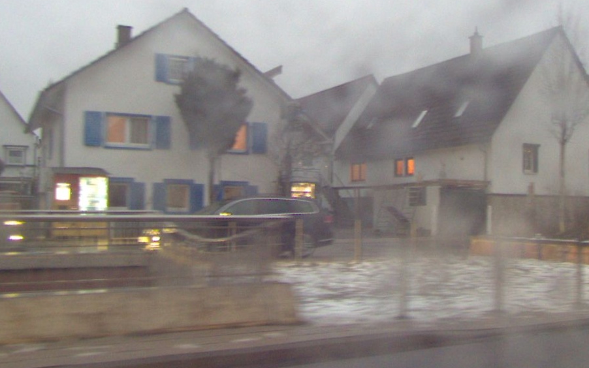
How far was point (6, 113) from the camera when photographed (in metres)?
48.9

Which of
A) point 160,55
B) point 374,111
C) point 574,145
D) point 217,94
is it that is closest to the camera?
point 217,94

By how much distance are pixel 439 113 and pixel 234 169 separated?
13384 millimetres

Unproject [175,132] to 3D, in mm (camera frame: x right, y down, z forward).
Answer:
(-4316, -1807, 23252)

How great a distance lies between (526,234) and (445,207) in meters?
12.1

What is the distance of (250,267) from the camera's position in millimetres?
7031

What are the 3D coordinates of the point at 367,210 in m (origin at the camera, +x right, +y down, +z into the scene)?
(4.18, 1.45, 36.95)

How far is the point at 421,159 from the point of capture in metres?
32.8

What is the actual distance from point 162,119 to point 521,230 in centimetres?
1303

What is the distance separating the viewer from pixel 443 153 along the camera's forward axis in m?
31.3

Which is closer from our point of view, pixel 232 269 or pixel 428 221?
pixel 232 269

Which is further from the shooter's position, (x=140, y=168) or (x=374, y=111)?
(x=374, y=111)

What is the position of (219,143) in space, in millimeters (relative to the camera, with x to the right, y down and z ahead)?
(-2540, -1309, 21908)

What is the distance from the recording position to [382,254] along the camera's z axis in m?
14.4

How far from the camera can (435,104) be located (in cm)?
3399

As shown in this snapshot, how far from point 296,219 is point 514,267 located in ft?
14.2

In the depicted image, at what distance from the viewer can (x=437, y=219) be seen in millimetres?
27067

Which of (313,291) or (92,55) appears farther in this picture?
(92,55)

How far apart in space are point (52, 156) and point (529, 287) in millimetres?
20396

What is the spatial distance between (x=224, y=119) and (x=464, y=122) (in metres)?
13.5

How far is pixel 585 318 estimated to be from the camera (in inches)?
295

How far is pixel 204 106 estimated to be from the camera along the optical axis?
69.4 ft

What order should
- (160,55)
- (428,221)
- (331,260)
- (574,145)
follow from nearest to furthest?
(331,260) → (160,55) → (428,221) → (574,145)
